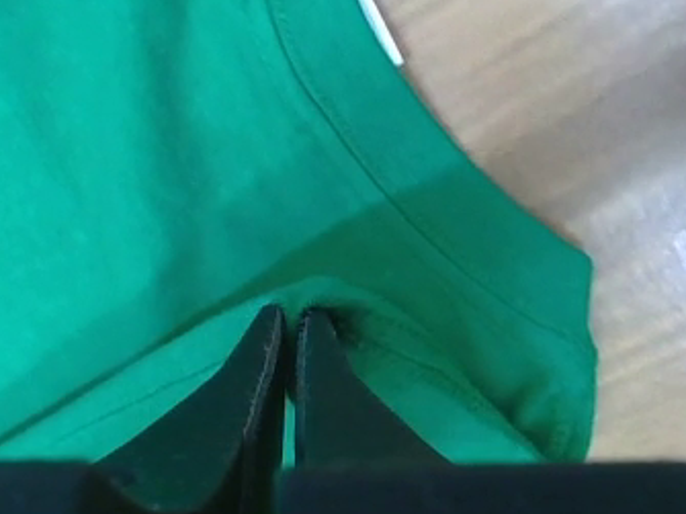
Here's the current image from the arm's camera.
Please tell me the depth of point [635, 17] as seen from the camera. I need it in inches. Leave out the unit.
6.9
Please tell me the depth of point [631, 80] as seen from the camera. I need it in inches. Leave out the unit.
7.1
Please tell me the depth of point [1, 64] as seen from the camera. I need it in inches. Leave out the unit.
8.1
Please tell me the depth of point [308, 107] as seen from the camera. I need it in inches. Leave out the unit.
7.6
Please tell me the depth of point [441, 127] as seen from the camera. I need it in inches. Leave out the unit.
7.5
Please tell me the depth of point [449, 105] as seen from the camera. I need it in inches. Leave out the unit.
7.4
